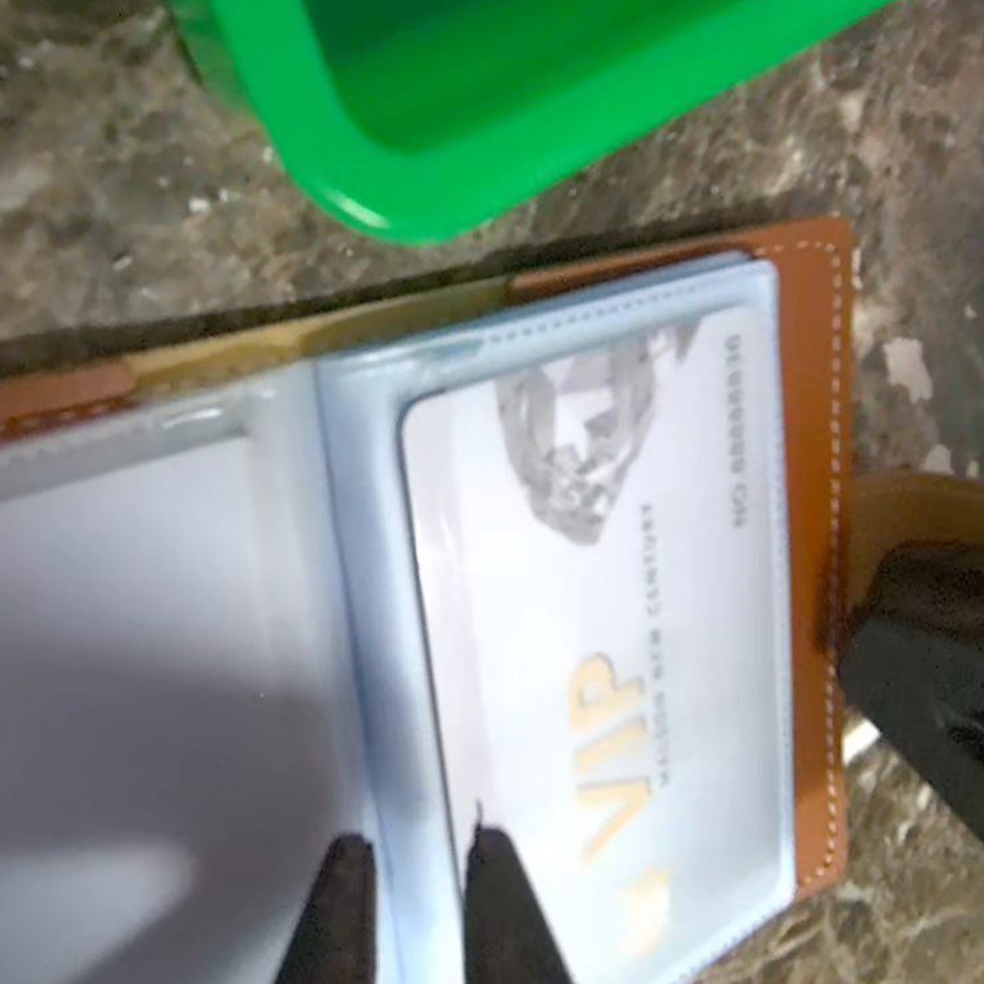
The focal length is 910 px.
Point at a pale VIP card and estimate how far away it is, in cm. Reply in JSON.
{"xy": [594, 478], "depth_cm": 10.8}
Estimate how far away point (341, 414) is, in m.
0.094
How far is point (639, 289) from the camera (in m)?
0.110
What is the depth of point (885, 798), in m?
0.165
